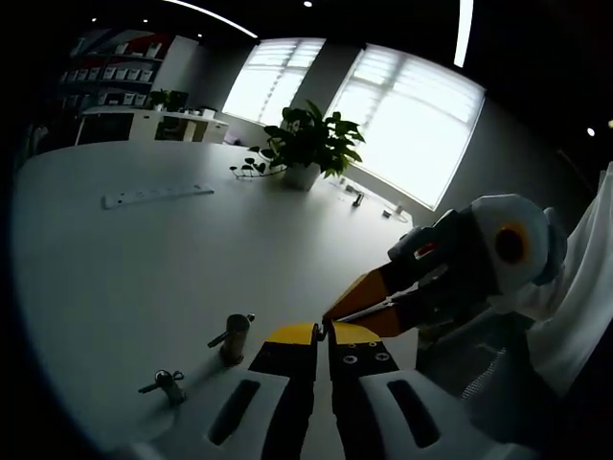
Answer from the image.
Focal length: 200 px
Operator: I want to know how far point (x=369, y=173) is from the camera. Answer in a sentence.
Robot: That's 224 cm.
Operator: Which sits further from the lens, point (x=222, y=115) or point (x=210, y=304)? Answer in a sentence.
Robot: Point (x=222, y=115) is further.
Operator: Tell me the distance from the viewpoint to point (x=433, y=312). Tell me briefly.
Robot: Approximately 12 cm.
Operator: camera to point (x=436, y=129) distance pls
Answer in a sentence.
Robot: I'd say 181 cm.
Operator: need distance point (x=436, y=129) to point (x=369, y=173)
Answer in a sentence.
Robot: That's roughly 99 cm.
